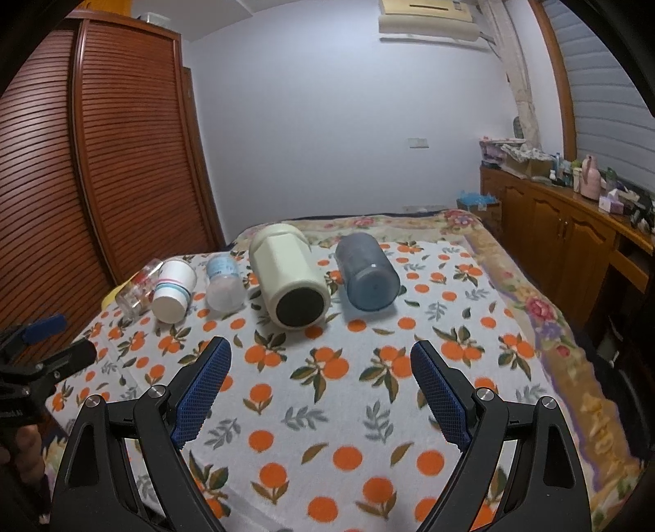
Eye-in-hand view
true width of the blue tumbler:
6 centimetres
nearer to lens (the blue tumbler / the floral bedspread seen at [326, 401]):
The floral bedspread
